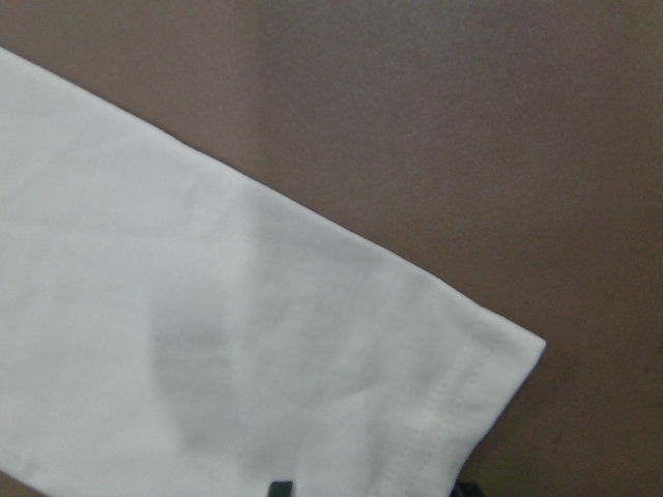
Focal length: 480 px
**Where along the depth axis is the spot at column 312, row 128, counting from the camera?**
Around 15.1cm.

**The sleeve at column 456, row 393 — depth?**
Roughly 14.6cm from the viewpoint.

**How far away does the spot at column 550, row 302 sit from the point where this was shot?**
14.6cm.

